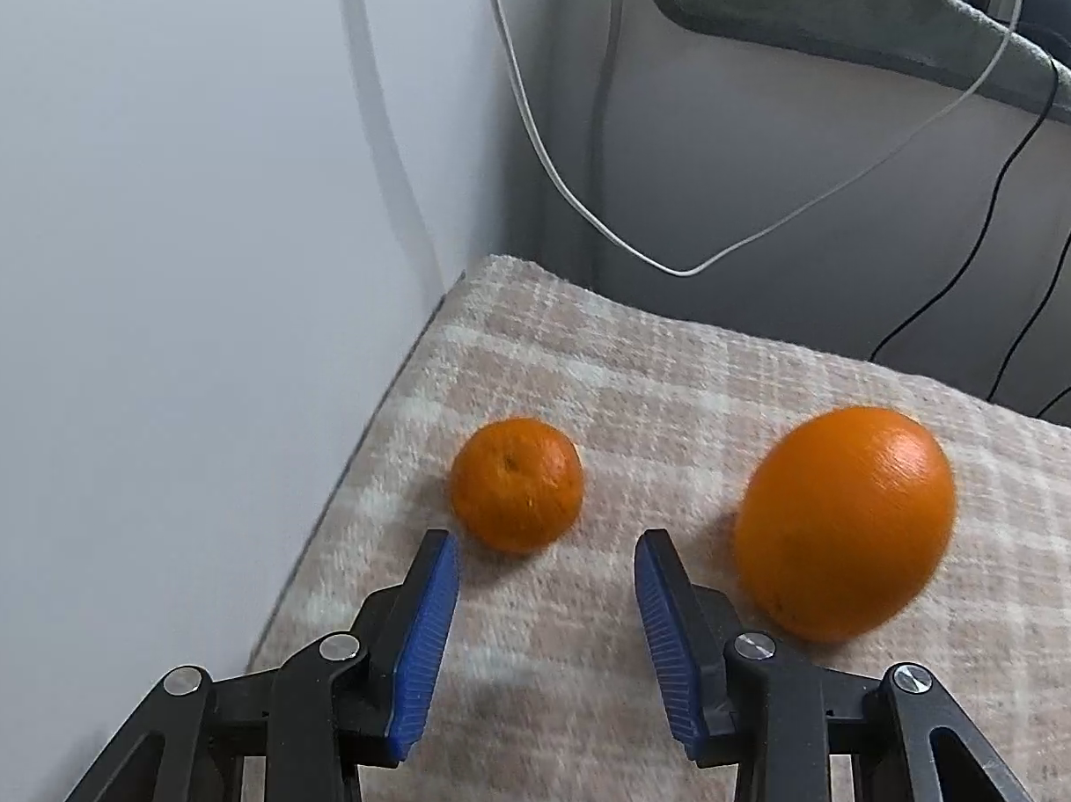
Input: From the camera's view, to catch the small orange near (x=516, y=477) before it topples sideways into the large orange near (x=844, y=525), put the support on its right or left side?
(1) left
(2) right
Output: (2)
Input: Interpolating halfway from the large orange near (x=844, y=525) toward the small orange near (x=516, y=477), is the new point to the right or left of where you started?
(1) right
(2) left
Output: (2)
